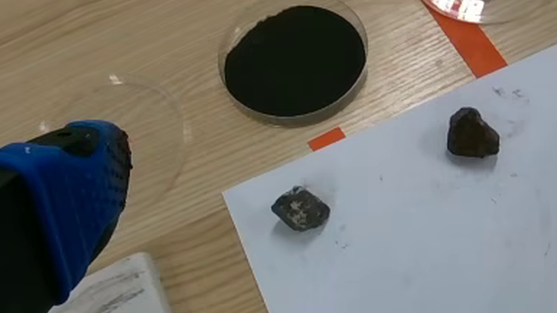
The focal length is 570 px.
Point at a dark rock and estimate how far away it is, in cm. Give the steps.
Location: (469, 139)
Endpoints: (473, 108), (473, 156)
Size in the image = 156 - 108 = 48 px
Physical size ≈ 2.4 cm
Distance = focal length * physical size / size in the image = 570 * 2.4 / 48 = 28.5 cm
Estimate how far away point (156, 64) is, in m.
0.353
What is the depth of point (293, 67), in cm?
33.6
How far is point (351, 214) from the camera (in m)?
0.294
